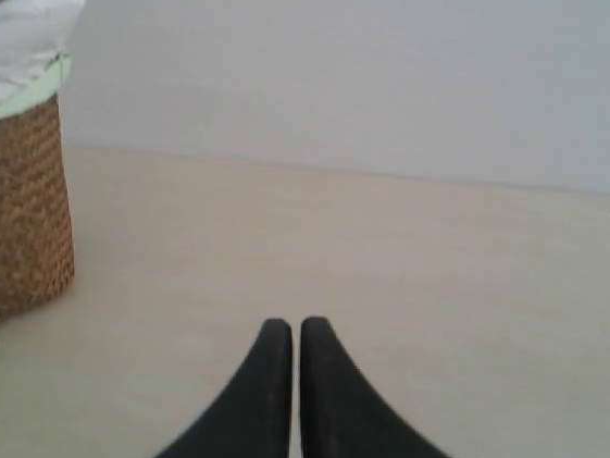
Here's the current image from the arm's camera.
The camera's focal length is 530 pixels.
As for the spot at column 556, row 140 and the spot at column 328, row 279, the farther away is the spot at column 556, row 140.
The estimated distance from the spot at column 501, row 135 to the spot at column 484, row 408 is 37.1 cm.
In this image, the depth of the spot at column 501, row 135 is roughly 63.8 cm.
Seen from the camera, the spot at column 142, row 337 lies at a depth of 42.3 cm.
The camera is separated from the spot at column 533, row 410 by 37.0 cm.
